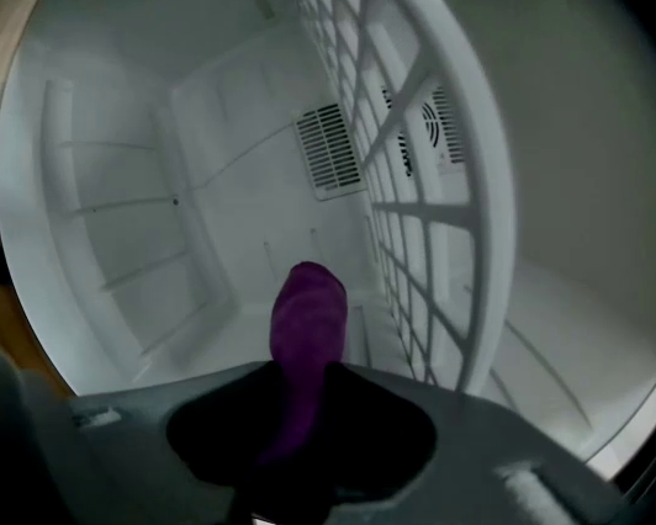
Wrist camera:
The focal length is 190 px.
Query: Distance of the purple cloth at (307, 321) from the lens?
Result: 10.4 cm
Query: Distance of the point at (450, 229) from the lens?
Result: 19.2 cm
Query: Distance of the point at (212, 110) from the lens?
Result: 16.3 cm
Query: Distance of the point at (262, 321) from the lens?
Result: 21.7 cm
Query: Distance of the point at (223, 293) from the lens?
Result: 22.3 cm
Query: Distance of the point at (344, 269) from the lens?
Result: 21.7 cm
